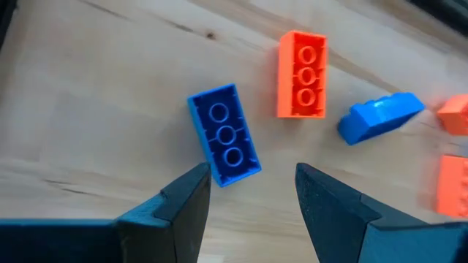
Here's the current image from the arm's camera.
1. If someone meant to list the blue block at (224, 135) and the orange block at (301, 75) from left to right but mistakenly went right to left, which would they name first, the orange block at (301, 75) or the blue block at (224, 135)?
the orange block
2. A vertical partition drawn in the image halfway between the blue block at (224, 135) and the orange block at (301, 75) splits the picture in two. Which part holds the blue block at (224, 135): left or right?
left
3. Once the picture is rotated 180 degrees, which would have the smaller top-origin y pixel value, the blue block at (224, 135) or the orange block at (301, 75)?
the blue block
